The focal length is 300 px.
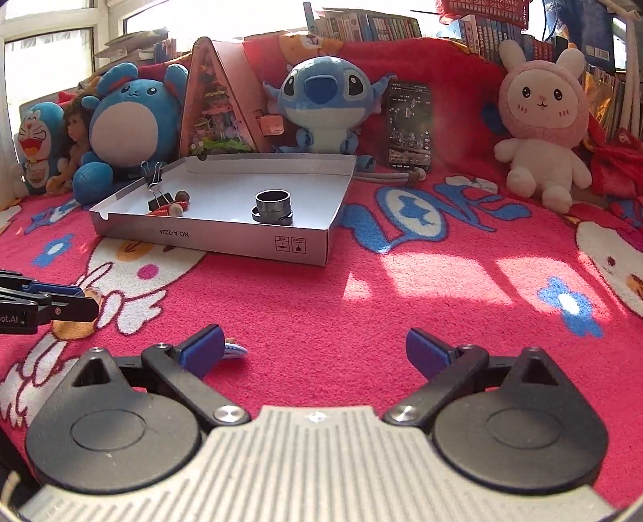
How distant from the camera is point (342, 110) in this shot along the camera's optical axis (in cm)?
39.7

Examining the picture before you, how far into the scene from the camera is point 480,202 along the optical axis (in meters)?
0.354

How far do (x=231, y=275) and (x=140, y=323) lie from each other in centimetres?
8.7

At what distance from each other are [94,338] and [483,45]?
0.697 meters

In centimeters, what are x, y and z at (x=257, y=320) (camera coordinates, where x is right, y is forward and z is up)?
(-4.1, 20.2, -4.5)

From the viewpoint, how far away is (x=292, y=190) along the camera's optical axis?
38.5 cm

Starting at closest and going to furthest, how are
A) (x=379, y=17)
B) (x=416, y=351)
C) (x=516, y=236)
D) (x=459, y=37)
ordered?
(x=416, y=351) → (x=516, y=236) → (x=459, y=37) → (x=379, y=17)

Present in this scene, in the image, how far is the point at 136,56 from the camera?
0.458 meters

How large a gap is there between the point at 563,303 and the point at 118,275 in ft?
1.338

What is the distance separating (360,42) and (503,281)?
1.592 ft

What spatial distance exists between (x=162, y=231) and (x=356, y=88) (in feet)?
1.069

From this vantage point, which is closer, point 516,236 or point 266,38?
point 516,236

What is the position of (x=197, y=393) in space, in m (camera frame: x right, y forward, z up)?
(-0.029, 0.062, -0.033)

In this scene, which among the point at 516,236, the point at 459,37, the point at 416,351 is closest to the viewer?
the point at 416,351

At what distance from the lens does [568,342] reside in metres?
0.159

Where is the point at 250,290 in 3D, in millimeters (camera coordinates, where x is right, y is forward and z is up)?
(-52, 228, -27)

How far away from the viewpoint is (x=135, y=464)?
3.5 centimetres

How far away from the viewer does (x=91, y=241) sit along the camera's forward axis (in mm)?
299

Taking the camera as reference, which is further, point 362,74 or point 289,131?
point 289,131

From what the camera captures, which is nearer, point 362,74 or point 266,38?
point 362,74

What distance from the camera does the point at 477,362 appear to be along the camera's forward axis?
75mm

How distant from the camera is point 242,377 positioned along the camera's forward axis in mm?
164

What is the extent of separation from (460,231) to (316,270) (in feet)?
0.532
